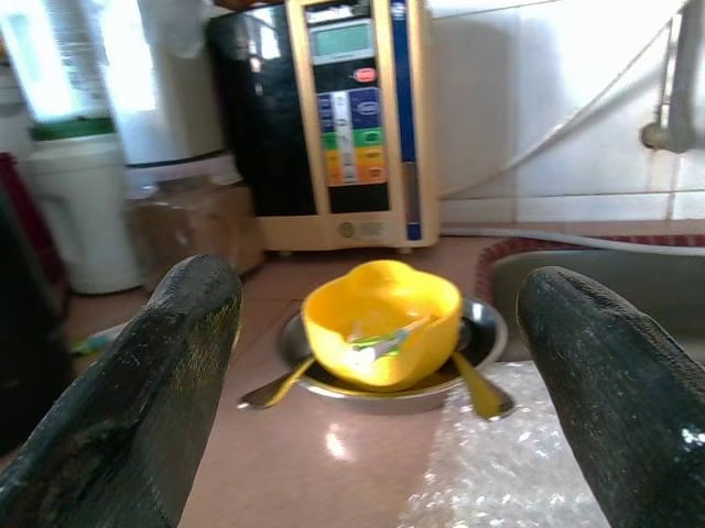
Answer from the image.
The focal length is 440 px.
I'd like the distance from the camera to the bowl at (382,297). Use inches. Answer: about 14 in
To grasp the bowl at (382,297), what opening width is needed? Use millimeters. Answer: about 108 mm
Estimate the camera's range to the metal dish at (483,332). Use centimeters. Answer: about 32 cm
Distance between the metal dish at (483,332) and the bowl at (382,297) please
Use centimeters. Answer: about 8 cm
